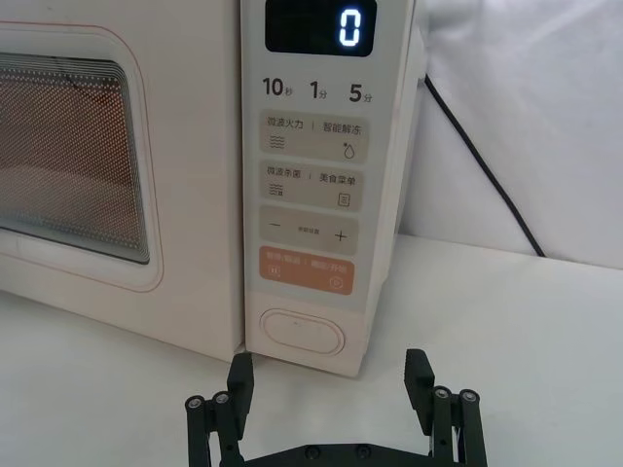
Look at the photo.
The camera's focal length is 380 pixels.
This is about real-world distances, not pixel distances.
Question: How far from the point at (440, 164) is the point at (223, 232)?
Answer: 13.2 inches

Question: When you look at this picture and think about how far things are from the camera, which would you say is nearer, the point at (595, 352) or the point at (195, 87)?
Answer: the point at (195, 87)

Question: Checking: how far is the point at (223, 232) from my camera right now?
Answer: 9.4 inches

Question: How much distance lies between the point at (195, 87) and the point at (91, 91), point to point?
Answer: 2.9 inches

Question: How much distance lies between the point at (595, 352) and the point at (26, 348), point to point?
Answer: 17.6 inches

Question: Which is further off, the point at (26, 348) or the point at (202, 109)?
Answer: the point at (26, 348)

Question: Which has more distance from the camera: the point at (91, 91) or the point at (440, 164)?
Answer: the point at (440, 164)

